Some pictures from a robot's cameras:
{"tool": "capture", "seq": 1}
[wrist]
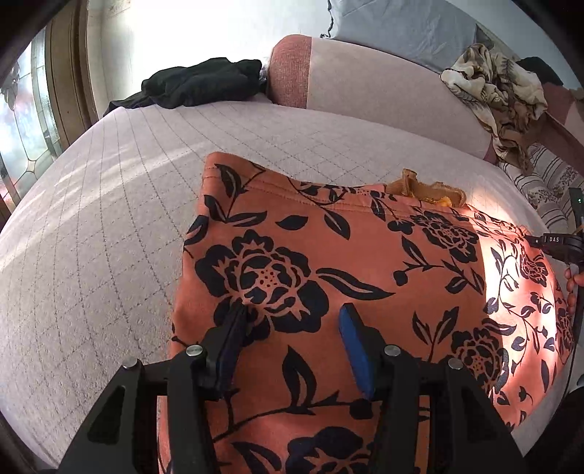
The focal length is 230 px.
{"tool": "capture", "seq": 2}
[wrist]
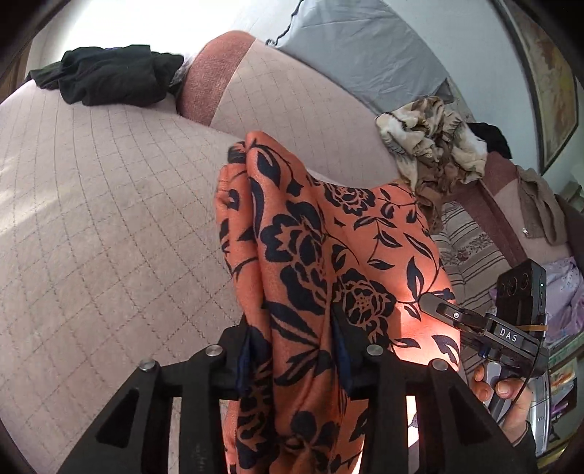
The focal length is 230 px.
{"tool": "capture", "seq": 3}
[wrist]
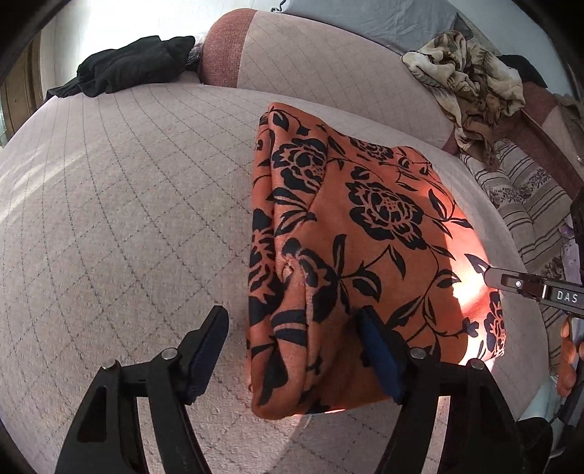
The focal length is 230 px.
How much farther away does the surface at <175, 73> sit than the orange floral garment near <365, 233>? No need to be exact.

19 cm

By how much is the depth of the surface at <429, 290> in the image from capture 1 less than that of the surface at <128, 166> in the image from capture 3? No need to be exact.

4 cm

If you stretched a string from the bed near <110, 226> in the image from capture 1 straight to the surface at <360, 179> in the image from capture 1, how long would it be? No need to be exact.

28 cm

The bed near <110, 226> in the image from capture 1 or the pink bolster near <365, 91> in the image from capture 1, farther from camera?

The pink bolster

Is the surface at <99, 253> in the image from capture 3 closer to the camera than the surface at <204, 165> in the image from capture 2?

Yes

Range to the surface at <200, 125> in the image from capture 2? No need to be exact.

40 cm

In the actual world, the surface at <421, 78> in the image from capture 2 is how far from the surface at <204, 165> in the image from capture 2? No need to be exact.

82 cm

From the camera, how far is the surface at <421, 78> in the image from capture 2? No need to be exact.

54 cm

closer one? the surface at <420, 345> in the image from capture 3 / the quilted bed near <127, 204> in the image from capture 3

The surface at <420, 345> in the image from capture 3

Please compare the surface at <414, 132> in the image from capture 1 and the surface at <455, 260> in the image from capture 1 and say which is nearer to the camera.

The surface at <455, 260> in the image from capture 1

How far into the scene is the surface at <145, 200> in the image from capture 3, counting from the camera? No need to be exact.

16 cm

